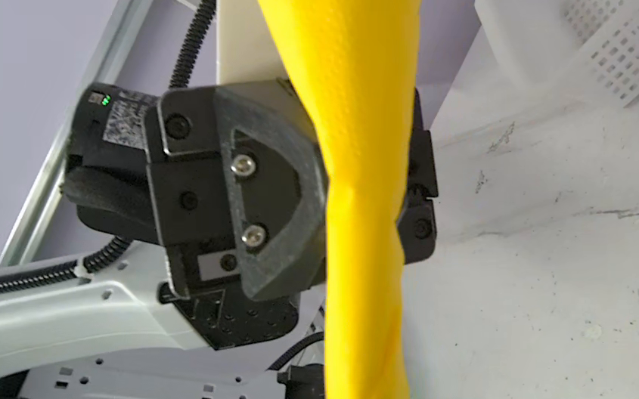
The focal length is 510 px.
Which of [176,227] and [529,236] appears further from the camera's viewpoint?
[529,236]

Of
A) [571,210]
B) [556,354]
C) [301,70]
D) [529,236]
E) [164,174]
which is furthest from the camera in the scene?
[529,236]

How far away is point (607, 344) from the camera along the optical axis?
0.356 m

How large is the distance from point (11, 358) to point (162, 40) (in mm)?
395

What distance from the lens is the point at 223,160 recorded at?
0.186 metres

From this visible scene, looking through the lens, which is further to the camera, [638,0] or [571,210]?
[571,210]

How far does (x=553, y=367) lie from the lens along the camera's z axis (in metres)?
0.394

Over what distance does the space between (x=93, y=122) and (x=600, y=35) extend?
1.073 feet

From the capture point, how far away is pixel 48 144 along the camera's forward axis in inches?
26.78

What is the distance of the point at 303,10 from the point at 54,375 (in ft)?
1.388

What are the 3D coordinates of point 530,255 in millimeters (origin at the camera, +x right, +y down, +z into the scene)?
(206, 51, 464)

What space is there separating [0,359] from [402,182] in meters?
0.360

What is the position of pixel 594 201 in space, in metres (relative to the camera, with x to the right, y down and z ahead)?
(0.246, 0.001, 0.417)

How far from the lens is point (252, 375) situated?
0.481m

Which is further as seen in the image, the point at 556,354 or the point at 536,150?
the point at 536,150

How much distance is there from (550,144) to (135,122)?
1.310 feet

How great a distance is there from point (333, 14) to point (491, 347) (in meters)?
0.437

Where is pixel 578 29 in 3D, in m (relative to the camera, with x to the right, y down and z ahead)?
(0.282, -0.175, 0.514)

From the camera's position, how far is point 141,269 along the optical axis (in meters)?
0.337

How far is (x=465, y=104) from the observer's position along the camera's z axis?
0.674 meters

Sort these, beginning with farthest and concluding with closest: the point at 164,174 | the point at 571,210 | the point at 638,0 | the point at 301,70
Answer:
the point at 571,210
the point at 638,0
the point at 164,174
the point at 301,70

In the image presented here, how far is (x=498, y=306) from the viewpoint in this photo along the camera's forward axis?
47.8cm

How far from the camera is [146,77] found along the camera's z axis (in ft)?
2.192
